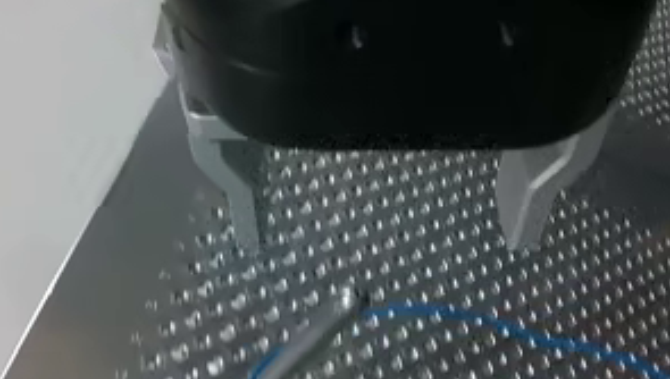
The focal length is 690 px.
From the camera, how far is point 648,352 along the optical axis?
48.5cm

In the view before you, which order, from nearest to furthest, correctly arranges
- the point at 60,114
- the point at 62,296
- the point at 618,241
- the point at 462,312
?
the point at 62,296 < the point at 60,114 < the point at 462,312 < the point at 618,241

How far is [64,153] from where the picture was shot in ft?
1.308

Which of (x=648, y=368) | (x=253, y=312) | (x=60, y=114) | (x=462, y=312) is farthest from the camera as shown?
(x=648, y=368)

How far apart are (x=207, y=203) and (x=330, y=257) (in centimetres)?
8.2

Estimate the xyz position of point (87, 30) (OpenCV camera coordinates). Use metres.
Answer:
(-0.164, -0.105, 0.463)

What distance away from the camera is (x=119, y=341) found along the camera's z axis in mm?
351

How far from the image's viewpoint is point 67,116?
0.414 meters

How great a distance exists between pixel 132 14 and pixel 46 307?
0.232 metres

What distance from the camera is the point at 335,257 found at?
0.427 meters

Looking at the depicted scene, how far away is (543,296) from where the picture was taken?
476 mm

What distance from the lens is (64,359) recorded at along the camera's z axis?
337 mm

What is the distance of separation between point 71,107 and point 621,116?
46.3 centimetres

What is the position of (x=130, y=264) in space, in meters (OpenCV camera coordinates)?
(-0.111, 0.041, 0.375)

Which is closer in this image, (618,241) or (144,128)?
(144,128)

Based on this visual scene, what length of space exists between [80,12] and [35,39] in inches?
1.74

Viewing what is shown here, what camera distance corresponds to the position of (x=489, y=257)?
1.559ft

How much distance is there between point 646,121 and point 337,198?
34.0 centimetres

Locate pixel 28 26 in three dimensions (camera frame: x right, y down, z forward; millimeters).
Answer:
(-196, -104, 446)

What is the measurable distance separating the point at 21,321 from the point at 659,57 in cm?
63.2

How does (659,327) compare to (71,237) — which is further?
(659,327)

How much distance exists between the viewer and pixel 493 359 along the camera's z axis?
0.432m

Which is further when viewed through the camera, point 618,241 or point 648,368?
point 618,241
